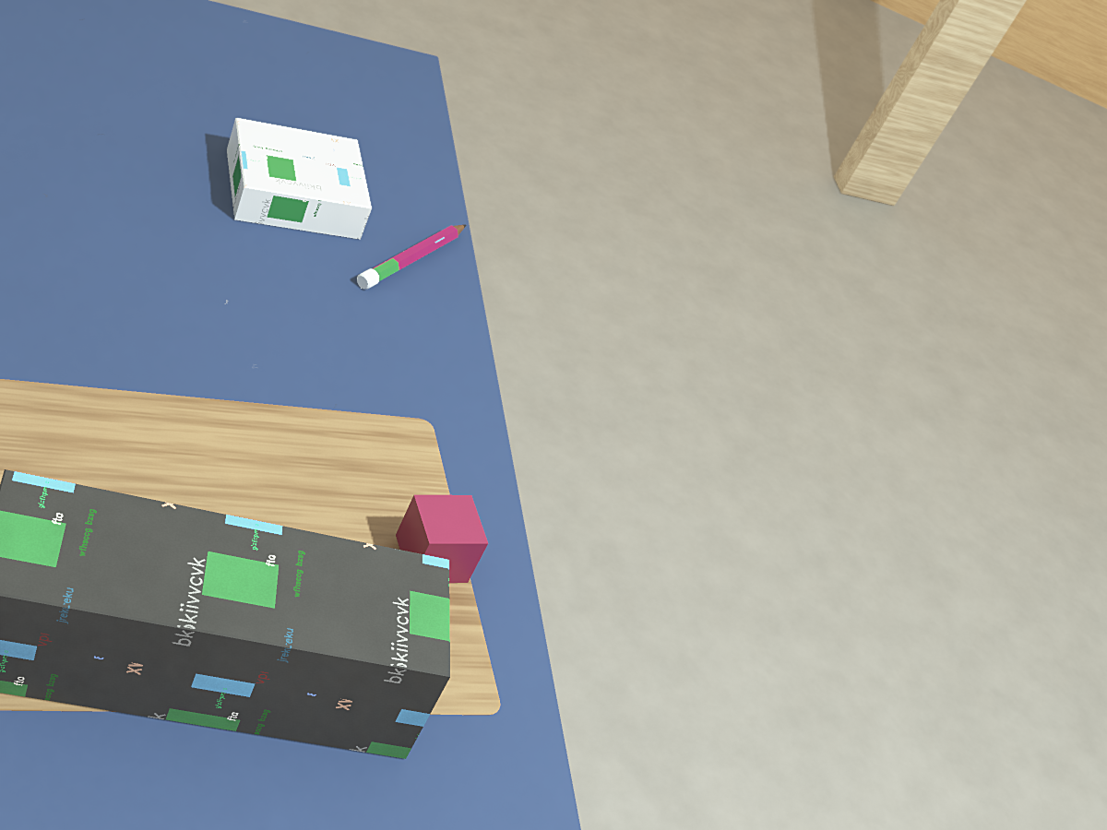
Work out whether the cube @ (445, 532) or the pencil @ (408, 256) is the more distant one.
It would be the pencil.
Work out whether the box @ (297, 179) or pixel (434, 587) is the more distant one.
It would be the box @ (297, 179).
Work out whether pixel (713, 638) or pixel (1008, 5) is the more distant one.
It would be pixel (1008, 5).
